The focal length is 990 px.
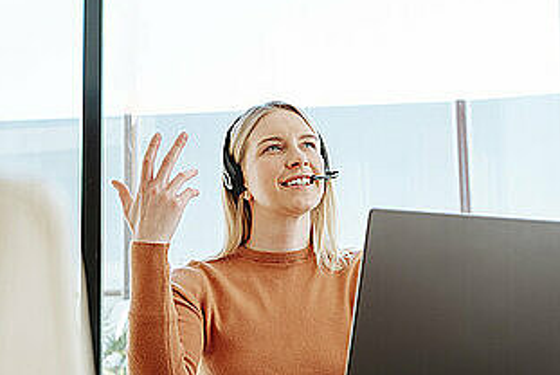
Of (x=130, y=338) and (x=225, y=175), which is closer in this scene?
(x=130, y=338)

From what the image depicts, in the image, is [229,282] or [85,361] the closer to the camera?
[85,361]

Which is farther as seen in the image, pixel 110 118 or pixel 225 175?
pixel 110 118

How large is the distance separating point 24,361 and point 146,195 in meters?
0.97

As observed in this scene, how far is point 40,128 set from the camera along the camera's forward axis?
2715 mm

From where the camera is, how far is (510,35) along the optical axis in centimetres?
285

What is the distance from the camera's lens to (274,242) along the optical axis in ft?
6.45

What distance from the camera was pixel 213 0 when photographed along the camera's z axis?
111 inches

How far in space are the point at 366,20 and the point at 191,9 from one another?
0.49m

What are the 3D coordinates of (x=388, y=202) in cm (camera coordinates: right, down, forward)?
(30, 4, 275)

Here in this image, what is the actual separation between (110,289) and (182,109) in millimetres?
532

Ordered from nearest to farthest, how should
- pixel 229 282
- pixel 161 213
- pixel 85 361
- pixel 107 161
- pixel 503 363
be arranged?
1. pixel 85 361
2. pixel 503 363
3. pixel 161 213
4. pixel 229 282
5. pixel 107 161

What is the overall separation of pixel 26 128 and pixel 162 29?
1.52 ft

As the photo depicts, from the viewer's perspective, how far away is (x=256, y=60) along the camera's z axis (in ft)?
9.13

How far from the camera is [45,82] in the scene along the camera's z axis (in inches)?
108

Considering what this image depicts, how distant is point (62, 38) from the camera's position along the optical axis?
2.76m

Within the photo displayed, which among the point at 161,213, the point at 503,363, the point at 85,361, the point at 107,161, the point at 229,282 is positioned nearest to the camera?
the point at 85,361

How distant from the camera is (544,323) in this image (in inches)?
46.2

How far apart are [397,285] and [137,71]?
1.80 meters

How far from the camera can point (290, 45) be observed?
2799 millimetres

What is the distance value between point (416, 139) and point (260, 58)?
491mm

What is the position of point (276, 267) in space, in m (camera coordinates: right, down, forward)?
(-0.01, 0.16, 1.92)

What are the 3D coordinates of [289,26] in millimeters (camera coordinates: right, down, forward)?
(25, -451, 2806)
